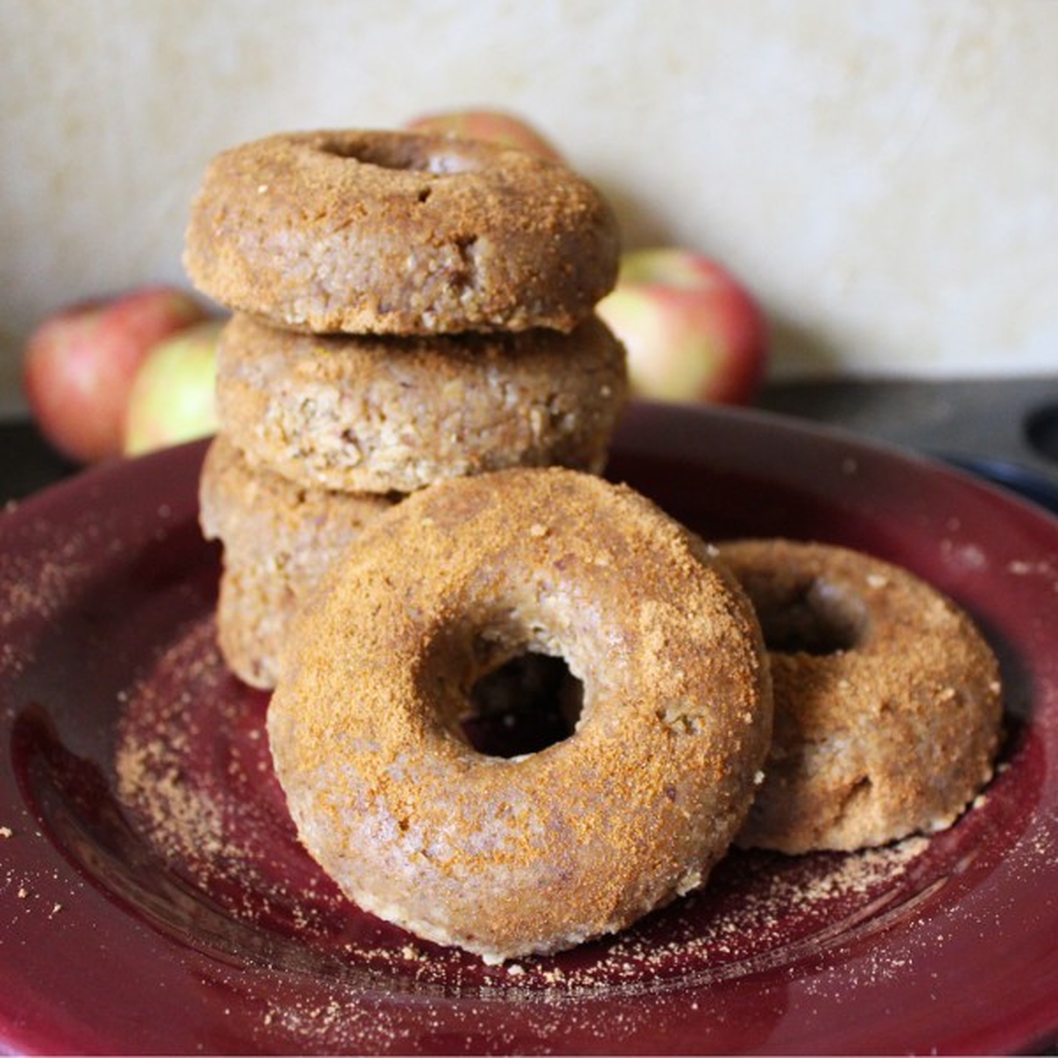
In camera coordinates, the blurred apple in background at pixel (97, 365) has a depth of 21.8 in.
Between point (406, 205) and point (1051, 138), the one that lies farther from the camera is point (1051, 138).
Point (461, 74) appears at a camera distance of 22.0 in.
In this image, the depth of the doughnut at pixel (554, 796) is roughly 12.7 in.
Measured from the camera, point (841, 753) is 13.9 in away.
